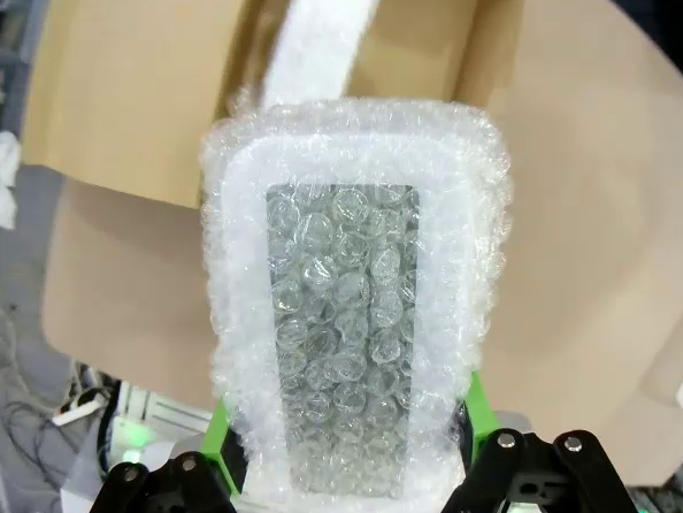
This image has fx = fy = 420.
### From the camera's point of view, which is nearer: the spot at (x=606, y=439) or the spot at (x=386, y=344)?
The spot at (x=386, y=344)

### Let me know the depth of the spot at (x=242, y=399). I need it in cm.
11.2 cm

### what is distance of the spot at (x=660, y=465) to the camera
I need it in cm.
61.1 cm

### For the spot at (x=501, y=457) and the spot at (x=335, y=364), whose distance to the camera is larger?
The spot at (x=335, y=364)

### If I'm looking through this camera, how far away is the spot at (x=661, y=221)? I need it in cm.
41.1 cm

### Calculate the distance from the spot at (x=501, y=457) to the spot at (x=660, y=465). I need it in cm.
90.7 cm

